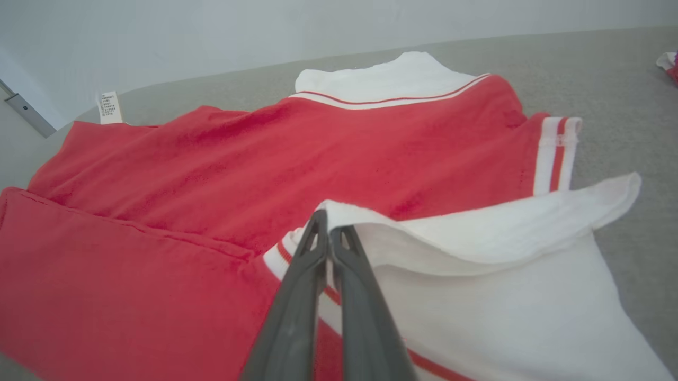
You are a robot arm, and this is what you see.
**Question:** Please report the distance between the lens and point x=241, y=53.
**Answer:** Approximately 56cm.

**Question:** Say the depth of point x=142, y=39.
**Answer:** Depth: 60cm.

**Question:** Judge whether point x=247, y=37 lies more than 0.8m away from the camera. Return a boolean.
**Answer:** False

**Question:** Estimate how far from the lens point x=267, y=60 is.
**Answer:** Roughly 56cm.

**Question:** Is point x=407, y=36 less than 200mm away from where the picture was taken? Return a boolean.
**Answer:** False

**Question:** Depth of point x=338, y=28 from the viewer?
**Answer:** Depth: 48cm.

